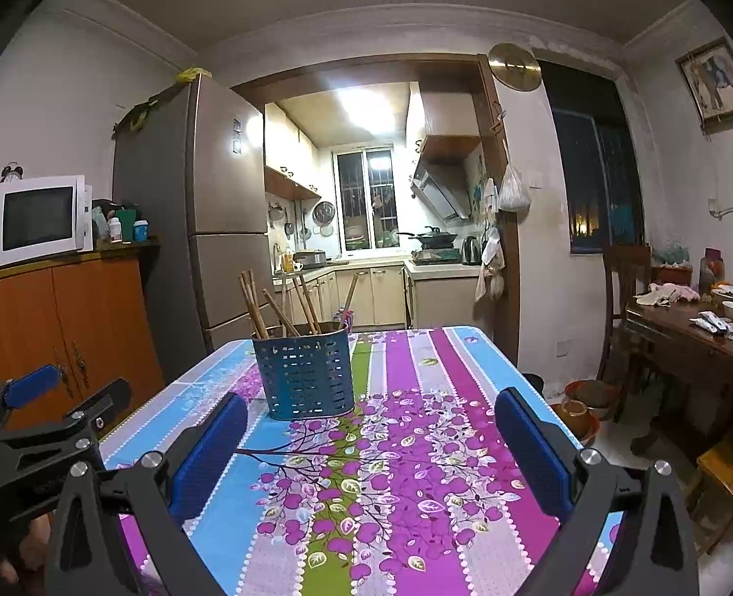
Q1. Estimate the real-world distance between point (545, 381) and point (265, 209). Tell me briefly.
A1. Around 1.92 metres.

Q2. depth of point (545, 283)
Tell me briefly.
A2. I'd say 1.50 metres.

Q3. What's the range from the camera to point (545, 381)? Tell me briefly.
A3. 1.60 metres or so.

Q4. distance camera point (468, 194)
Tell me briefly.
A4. Looks like 2.31 metres.

